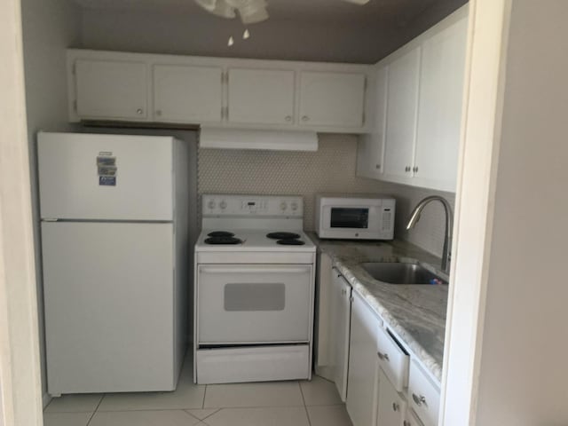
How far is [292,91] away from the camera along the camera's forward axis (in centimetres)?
291

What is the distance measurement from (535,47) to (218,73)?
2312 mm

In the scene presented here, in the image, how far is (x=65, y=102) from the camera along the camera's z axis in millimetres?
2736

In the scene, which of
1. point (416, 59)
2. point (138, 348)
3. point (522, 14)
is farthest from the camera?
point (138, 348)

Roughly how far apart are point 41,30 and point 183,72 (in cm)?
83

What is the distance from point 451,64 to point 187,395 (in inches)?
95.2

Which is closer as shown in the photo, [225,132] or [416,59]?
[416,59]

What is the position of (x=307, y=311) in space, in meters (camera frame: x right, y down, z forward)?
(0.16, 0.66, 2.83)

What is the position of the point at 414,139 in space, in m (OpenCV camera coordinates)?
(0.68, -0.38, 2.20)

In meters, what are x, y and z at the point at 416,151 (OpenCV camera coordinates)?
(0.68, -0.32, 2.16)

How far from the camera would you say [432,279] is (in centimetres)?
235

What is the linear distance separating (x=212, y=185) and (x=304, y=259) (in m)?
1.00

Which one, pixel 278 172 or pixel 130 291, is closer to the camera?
pixel 130 291

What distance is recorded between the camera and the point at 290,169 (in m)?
3.32

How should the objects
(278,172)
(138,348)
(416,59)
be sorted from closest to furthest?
(416,59), (138,348), (278,172)

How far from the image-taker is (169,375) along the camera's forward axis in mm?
2643

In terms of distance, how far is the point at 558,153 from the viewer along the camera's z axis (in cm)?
85

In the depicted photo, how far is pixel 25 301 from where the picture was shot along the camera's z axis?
824 millimetres

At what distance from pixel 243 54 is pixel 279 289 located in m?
1.76

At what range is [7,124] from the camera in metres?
0.77

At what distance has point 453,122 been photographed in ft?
5.79

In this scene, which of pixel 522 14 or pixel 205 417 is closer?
pixel 522 14

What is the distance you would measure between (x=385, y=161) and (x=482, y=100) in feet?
6.02
